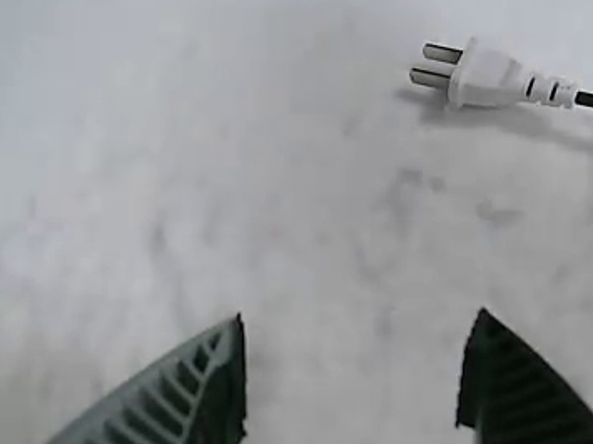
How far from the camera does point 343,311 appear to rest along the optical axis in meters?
0.214

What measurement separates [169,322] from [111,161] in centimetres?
6.3

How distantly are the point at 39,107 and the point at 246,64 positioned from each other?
0.074 metres

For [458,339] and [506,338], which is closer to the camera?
[506,338]

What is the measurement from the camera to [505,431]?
99mm

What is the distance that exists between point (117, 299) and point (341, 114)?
0.094 m

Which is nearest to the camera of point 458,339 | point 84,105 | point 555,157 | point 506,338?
point 506,338

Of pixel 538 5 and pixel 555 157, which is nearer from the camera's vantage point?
pixel 555 157

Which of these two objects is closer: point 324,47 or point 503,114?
point 503,114

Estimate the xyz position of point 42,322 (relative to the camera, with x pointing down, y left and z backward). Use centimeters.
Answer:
(2.9, 7.3, -21.8)

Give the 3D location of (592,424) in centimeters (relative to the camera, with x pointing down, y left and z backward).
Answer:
(2.6, -3.8, -9.8)

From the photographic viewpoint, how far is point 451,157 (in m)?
0.238

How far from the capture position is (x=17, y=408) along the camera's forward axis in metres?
0.206

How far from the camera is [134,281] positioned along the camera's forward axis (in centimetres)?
22.3

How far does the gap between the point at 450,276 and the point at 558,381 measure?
111 millimetres

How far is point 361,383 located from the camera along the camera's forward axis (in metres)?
0.203

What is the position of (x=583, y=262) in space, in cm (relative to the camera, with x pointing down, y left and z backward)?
(1.2, -8.2, -21.6)

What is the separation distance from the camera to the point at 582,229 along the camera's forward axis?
22.2 centimetres

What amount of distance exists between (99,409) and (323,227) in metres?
0.133

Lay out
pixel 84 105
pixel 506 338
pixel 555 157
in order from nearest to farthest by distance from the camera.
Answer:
pixel 506 338, pixel 555 157, pixel 84 105

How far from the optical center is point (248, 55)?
267mm

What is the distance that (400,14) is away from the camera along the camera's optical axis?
273 millimetres

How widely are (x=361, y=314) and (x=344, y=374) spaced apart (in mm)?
18
